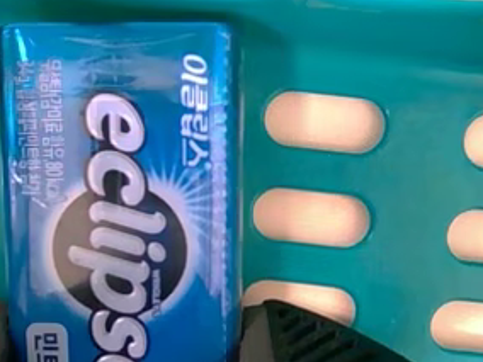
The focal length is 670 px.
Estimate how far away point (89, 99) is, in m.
0.103
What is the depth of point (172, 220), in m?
0.107
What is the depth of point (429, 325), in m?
0.128
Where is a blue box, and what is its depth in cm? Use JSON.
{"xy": [121, 123], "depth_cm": 10.4}
